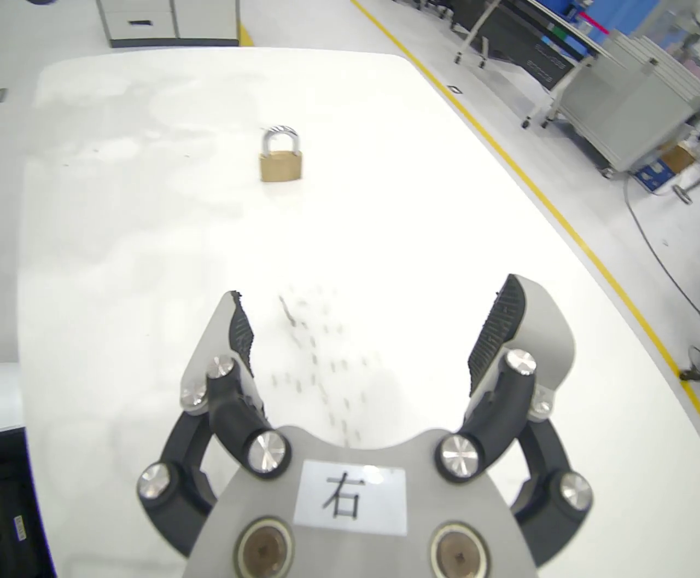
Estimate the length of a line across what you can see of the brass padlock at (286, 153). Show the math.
Physical size ≈ 4.0 cm
Edge pixels: (261, 153), (301, 153)
Size in the image = 301 − 261 = 40 px
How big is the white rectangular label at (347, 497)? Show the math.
Physical size ≈ 2.2 cm
Edge pixels: (298, 492), (406, 503)
Size in the image = √((406 − 298)² + (503 − 492)²) = 109 px
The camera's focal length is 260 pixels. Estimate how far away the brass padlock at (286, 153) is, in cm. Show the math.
Depth = focal length × physical size / size in the image = 260 × 4.0 / 40 = 26.0 cm
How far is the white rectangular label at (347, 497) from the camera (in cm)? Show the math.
Depth = focal length × physical size / size in the image = 260 × 2.2 / 109 = 5.2 cm
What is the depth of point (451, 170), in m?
0.37
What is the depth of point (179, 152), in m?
0.28
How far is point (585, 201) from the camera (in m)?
1.96
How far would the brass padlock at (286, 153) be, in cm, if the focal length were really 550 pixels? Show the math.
Depth = focal length × physical size / size in the image = 550 × 4.0 / 40 = 55.0 cm
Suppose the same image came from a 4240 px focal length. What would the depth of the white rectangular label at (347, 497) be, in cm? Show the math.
Depth = focal length × physical size / size in the image = 4240 × 2.2 / 109 = 85.6 cm
